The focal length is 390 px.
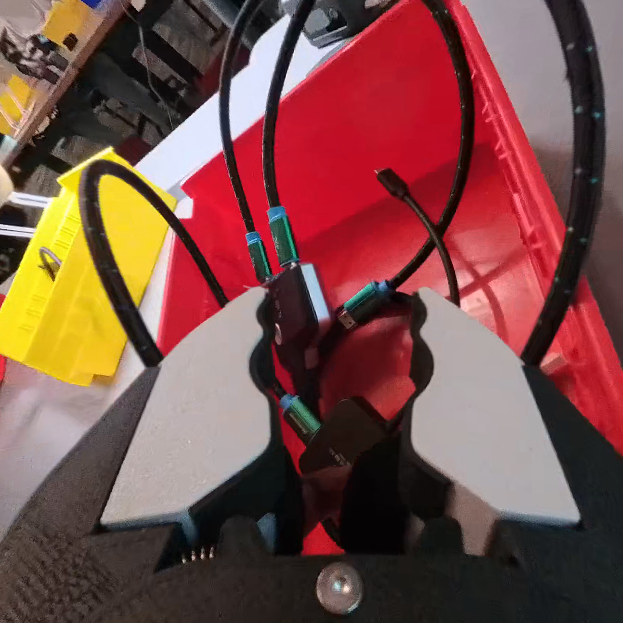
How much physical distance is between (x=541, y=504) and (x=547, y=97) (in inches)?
10.67

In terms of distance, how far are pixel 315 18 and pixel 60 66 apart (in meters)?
1.981

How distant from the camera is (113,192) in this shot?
520mm

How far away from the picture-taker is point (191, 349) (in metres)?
0.100

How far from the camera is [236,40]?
0.762ft

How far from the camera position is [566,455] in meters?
0.066

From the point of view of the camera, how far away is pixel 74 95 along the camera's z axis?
1963mm

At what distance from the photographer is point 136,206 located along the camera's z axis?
1.787 feet

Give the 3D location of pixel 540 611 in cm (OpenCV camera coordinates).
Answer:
(2.8, 3.6, 4.4)

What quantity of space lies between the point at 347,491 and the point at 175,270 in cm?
18.7

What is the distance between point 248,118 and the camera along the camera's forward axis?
50.8 cm

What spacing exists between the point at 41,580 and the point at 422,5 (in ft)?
0.816

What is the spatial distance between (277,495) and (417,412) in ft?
0.105

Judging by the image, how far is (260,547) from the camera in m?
0.057

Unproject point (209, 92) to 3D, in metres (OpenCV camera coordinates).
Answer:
(-0.460, -1.011, 1.880)

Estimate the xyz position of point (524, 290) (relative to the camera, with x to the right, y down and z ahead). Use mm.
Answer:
(118, -11, 204)

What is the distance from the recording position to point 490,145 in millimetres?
246
